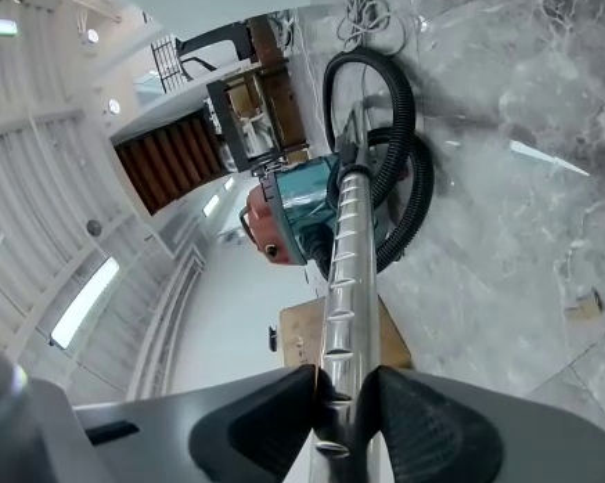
[INFO] viewer distance to the spot at (511, 361): 21.0cm
[INFO] the spot at (186, 217) depth (from camera): 426.7cm
[INFO] the spot at (457, 187) depth estimate: 29.1cm
[INFO] the spot at (486, 130) range from camera: 19.5cm
[INFO] measured distance the spot at (186, 217) to the spot at (425, 332): 472.8cm
